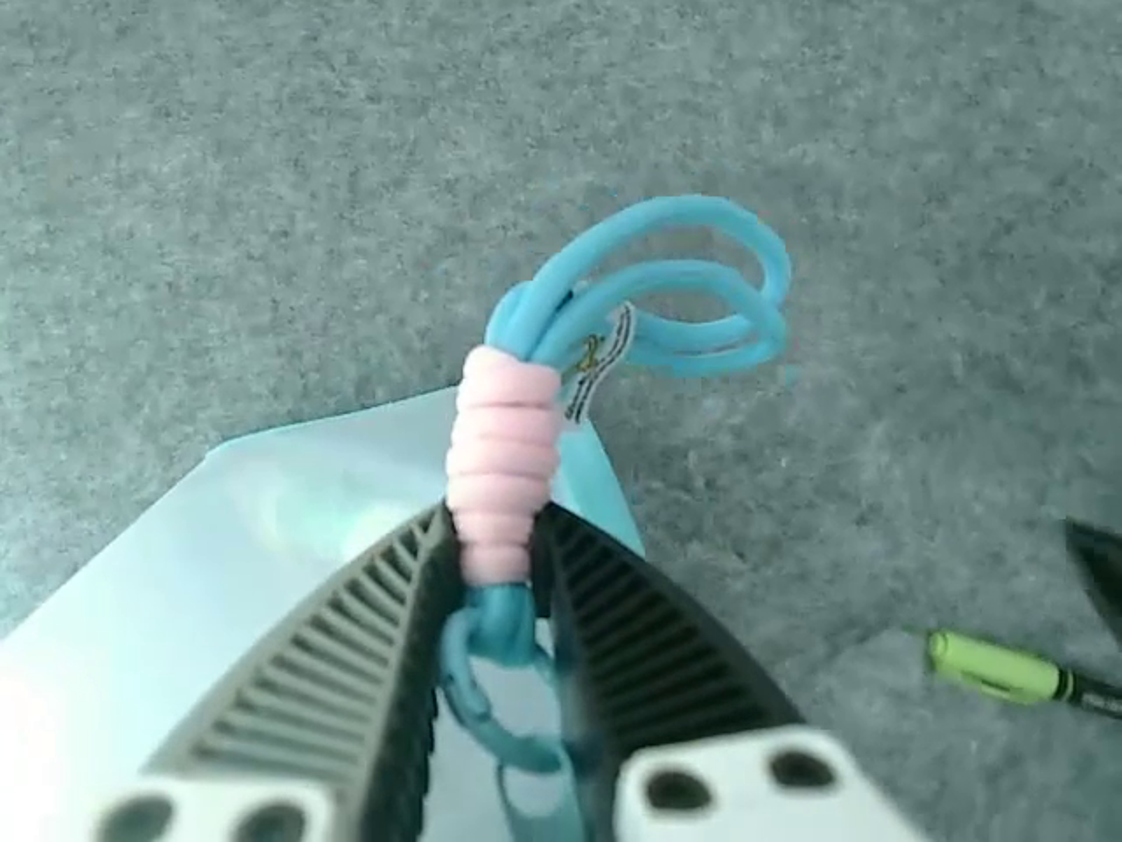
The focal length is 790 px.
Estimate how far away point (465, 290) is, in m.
0.292
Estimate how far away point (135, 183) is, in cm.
30.2
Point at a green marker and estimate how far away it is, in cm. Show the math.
Pixel: (1007, 674)
Edges: (1017, 701), (1031, 654)
Size in pixels = √((1031 - 1017)² + (701 - 654)²) = 49 px
True size ≈ 1.7 cm
Depth = focal length × true size / size in pixels = 790 × 1.7 / 49 = 27.4 cm
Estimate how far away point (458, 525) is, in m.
0.124
